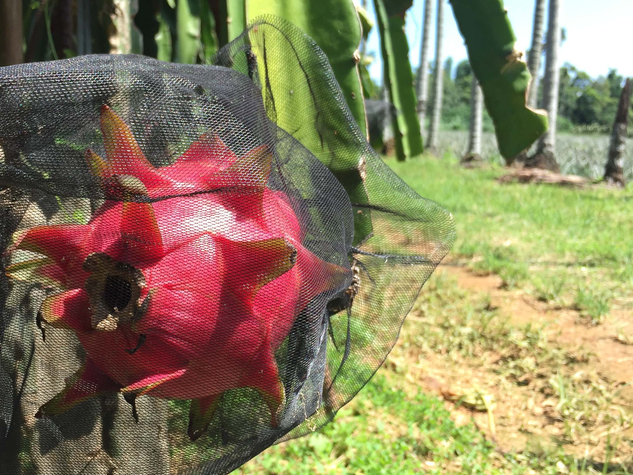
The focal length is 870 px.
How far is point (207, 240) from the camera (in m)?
0.318
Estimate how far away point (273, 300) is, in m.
0.329
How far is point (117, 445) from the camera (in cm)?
35.2
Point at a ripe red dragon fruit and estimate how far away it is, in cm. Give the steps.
Pixel: (177, 276)
Opposite edges: (10, 276), (348, 270)
Size in the image = sqrt((348 - 10)^2 + (276 - 270)^2) = 338 px
Physical size: about 12.3 cm
Distance from the camera = focal length * physical size / size in the image = 870 * 12.3 / 338 = 31.7 cm
